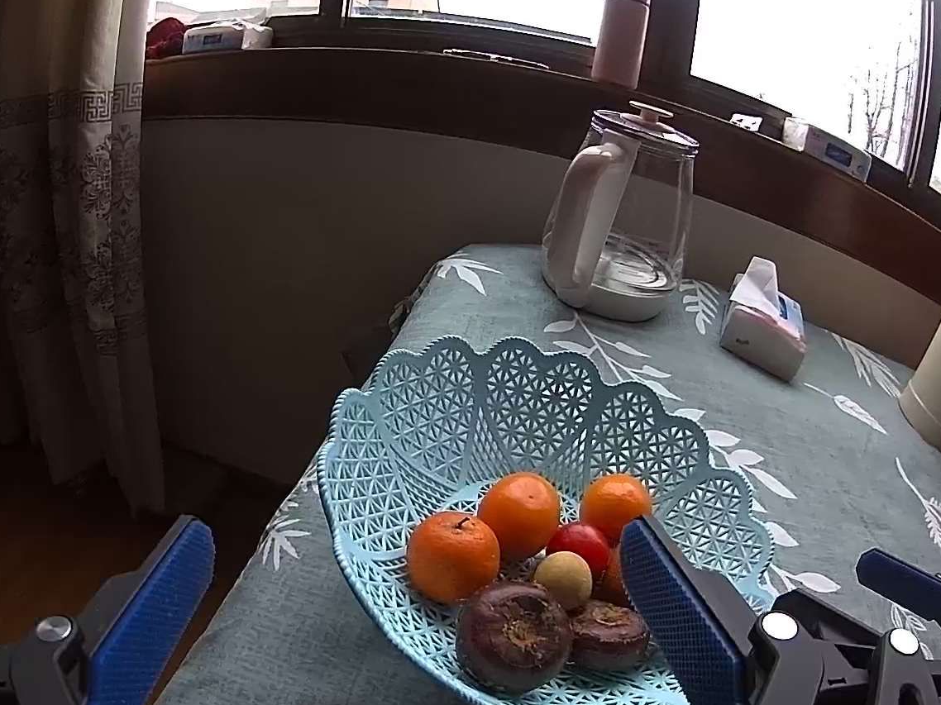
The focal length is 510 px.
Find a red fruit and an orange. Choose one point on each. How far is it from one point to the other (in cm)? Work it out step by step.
Red fruit: pixel (585, 540), depth ≈ 21.4 cm
Orange: pixel (451, 547), depth ≈ 18.9 cm
Gap across the image ≈ 6.3 cm
Depth gap = 21.4 - 18.9 = 2.5 cm
Straight-line distance = √(gap across the image² + depth gap²) = √(6.3² + 2.5²) = 6.8 cm
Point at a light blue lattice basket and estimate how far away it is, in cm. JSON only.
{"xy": [442, 421], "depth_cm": 26.8}
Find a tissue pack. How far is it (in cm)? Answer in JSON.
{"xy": [759, 324], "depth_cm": 41.7}
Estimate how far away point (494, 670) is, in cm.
14.5
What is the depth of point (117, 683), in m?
0.063
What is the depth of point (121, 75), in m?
0.591
